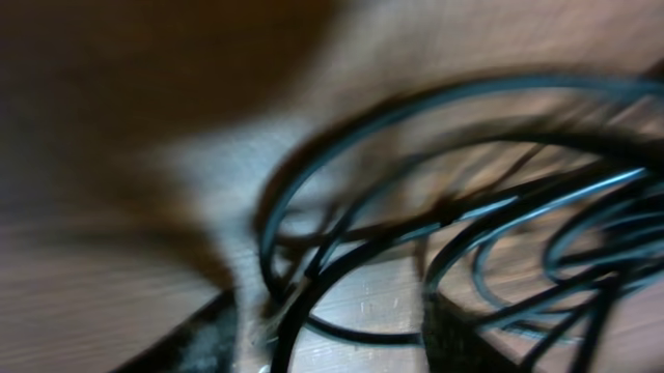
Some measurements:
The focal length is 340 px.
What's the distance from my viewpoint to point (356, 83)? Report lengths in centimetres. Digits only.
6.1

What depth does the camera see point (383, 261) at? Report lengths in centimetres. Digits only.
10.1

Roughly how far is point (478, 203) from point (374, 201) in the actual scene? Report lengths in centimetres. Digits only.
3.1

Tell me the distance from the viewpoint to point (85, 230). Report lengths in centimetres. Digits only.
7.0

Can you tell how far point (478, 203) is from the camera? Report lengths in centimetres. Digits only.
9.1

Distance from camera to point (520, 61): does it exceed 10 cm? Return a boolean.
False

